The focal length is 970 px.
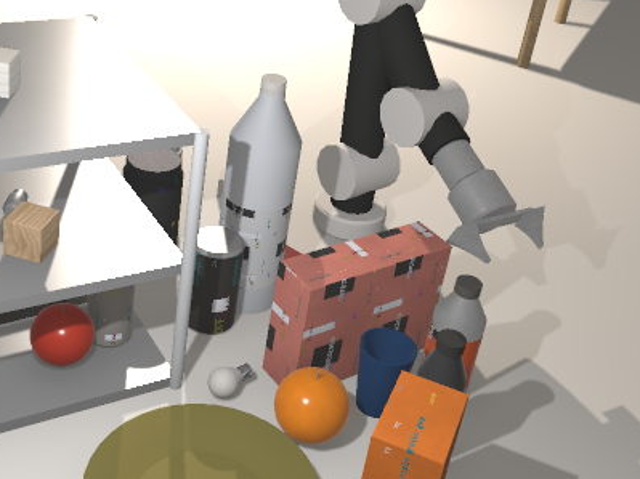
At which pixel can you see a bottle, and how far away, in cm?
(262, 189), 114.6 cm

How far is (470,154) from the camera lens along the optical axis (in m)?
1.274

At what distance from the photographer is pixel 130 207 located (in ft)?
3.597

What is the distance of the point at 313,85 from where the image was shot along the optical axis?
1.880 meters

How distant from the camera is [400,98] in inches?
51.04

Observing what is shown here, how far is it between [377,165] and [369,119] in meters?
0.074

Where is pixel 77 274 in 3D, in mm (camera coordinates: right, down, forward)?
(-245, 36, 977)

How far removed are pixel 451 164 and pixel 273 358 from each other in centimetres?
35.2

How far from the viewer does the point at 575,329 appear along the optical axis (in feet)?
4.373

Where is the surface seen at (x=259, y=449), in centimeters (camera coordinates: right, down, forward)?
(-6.5, 21.9, 104.1)

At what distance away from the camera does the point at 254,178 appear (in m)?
1.139

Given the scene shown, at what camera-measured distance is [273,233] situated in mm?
1188

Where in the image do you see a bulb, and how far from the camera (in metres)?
[228,380], 1.093 metres

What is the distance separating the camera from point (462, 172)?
1.261 meters
